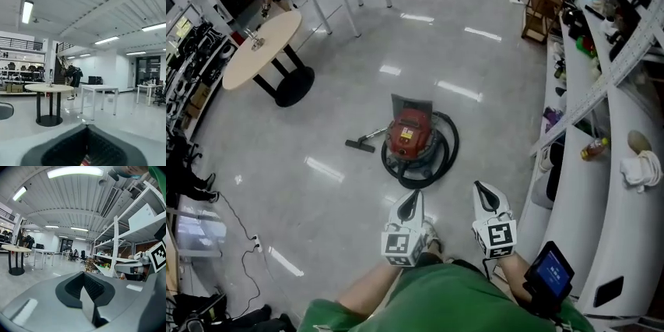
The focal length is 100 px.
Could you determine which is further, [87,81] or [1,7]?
[87,81]

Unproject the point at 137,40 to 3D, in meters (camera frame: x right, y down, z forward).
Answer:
(2.517, -1.951, 4.161)

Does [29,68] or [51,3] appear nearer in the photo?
[51,3]

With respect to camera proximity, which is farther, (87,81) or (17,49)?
(87,81)

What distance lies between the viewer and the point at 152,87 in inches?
132.61

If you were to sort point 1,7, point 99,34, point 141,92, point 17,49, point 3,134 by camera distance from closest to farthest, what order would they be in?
1. point 3,134
2. point 1,7
3. point 17,49
4. point 99,34
5. point 141,92

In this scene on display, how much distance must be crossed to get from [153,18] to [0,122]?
4.661 metres

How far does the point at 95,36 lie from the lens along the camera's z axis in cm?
430.0

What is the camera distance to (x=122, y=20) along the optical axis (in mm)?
2804

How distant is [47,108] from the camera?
2.837 m

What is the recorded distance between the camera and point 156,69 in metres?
4.862

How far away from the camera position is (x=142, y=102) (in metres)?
3.939

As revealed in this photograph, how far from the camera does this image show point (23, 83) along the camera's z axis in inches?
143.75

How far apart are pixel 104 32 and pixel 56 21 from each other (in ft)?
6.435

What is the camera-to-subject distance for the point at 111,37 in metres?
3.442

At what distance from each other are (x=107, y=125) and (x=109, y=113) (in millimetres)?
734

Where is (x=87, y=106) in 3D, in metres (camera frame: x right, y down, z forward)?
(0.131, 0.762, 3.333)

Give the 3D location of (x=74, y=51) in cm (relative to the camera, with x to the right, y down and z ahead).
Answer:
(-45.5, -169.7, 537.5)

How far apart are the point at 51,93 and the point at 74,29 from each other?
2.591 meters

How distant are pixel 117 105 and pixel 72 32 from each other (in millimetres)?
3469

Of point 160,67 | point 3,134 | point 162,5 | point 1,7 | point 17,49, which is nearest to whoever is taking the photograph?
point 3,134

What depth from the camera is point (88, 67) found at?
5977mm

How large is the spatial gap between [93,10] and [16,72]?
336.6 centimetres
